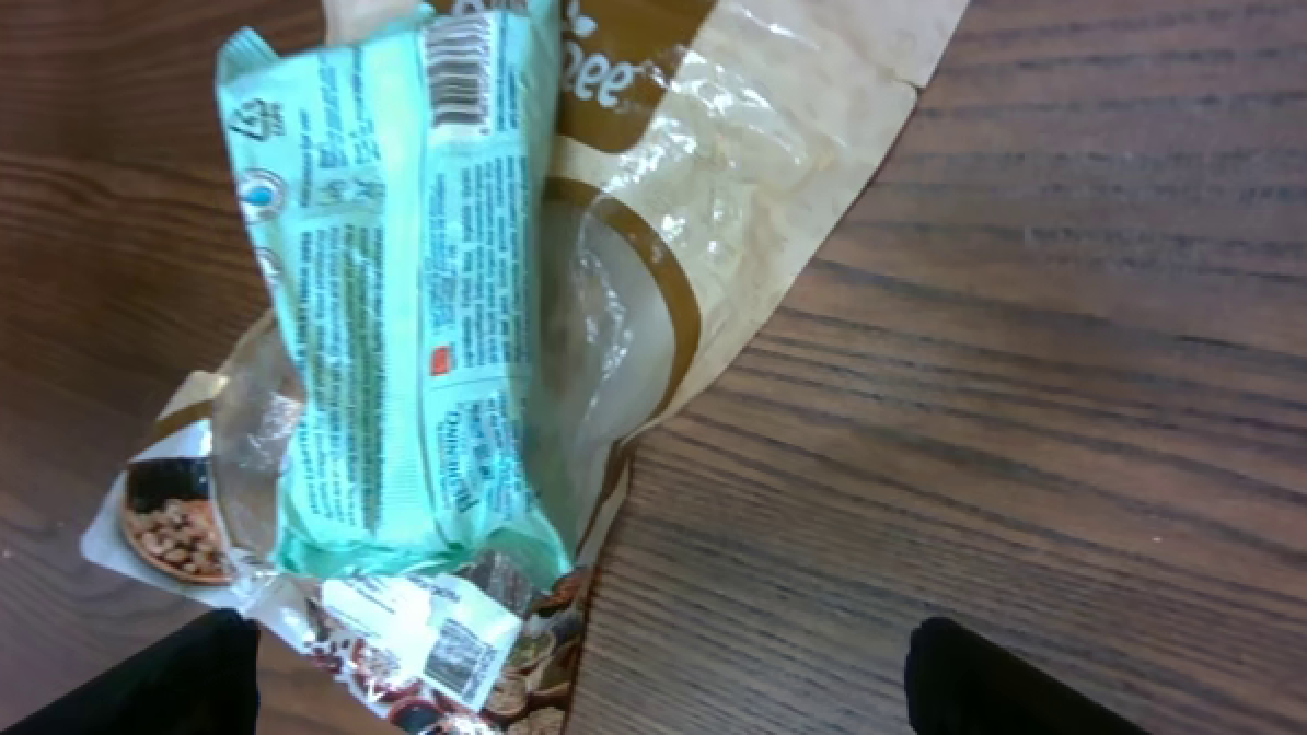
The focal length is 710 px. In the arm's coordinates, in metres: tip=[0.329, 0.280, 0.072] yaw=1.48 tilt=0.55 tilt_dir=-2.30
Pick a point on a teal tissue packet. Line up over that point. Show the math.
Teal tissue packet: at (390, 130)
Where the gripper would land: (754, 505)
Offset right in the image ≈ -0.066 m
Offset up in the image ≈ 0.081 m
Image right, in the arm's axes = (cos(yaw), sin(yaw)) = (cos(1.48), sin(1.48)) = (0.091, 0.996)
Image up, in the arm's axes = (-sin(yaw), cos(yaw)) = (-0.996, 0.091)
Move = offset right × image right + offset up × image up = -0.066 × (0.091, 0.996) + 0.081 × (-0.996, 0.091) = (-0.087, -0.058) m
Goal = tip + move = (0.329, 0.280) + (-0.087, -0.058) = (0.242, 0.222) m
Distance to move = √((-0.087)² + (-0.058)²) = 0.105 m
Lined up to begin with (within 0.02 m)? 0.105 ≥ 0.02, so no
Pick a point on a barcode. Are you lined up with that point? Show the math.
Barcode: at (458, 33)
Where the gripper would land: (754, 505)
Offset right in the image ≈ -0.053 m
Offset up in the image ≈ 0.101 m
Image right, in the arm's axes = (cos(yaw), sin(yaw)) = (cos(1.48), sin(1.48)) = (0.091, 0.996)
Image up, in the arm's axes = (-sin(yaw), cos(yaw)) = (-0.996, 0.091)
Move = offset right × image right + offset up × image up = -0.053 × (0.091, 0.996) + 0.101 × (-0.996, 0.091) = (-0.105, -0.044) m
Goal = tip + move = (0.329, 0.280) + (-0.105, -0.044) = (0.224, 0.236) m
Distance to move = √((-0.105)² + (-0.044)²) = 0.114 m
Lined up (within 0.02 m)? 0.114 ≥ 0.02, so no
